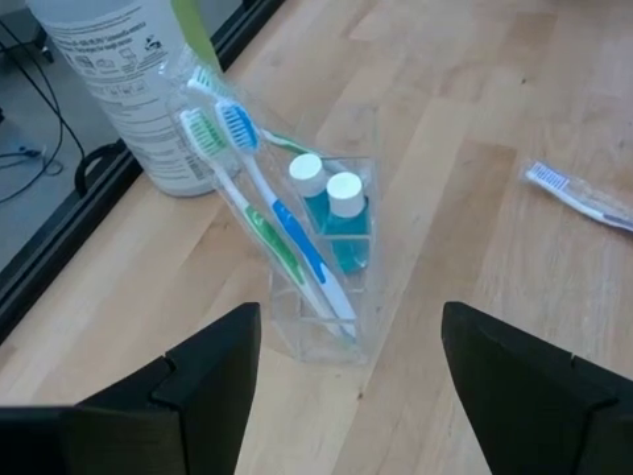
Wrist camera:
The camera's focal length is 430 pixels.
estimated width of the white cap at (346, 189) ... 0.021 m
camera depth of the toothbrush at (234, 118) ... 0.235 m
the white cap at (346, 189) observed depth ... 0.266 m
